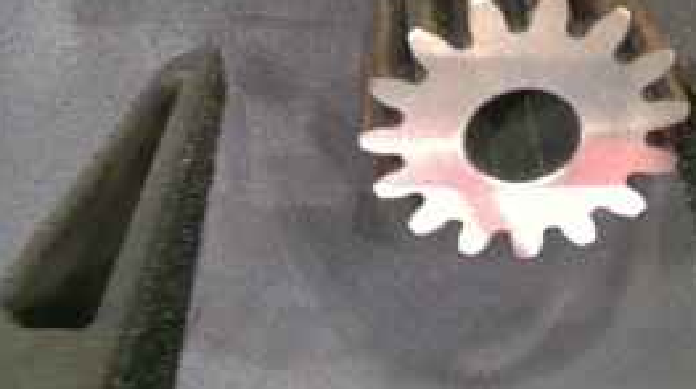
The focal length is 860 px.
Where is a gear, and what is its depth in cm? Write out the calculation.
Position in the image: (522, 93)
Edge pixels: (361, 139), (666, 42)
Apparent span = √((666 - 361)² + (139 - 42)²) = 320 px
Actual span ≈ 3.9 cm
Distance = focal length × actual span / apparent span = 860 × 3.9 / 320 = 10.5 cm
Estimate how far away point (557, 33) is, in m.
0.101
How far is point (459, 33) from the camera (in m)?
0.107
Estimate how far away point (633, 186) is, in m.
0.115
